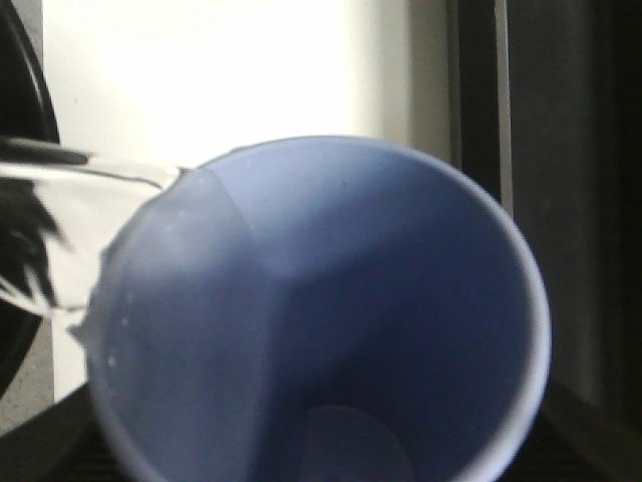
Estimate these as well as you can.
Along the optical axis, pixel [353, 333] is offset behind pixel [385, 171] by 3.3cm.
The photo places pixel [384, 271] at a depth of 12.8cm.
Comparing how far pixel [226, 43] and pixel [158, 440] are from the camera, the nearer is pixel [158, 440].
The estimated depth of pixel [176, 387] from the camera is 8.6cm.
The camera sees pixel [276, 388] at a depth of 14.3cm.
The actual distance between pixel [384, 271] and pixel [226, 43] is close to 28.6cm.
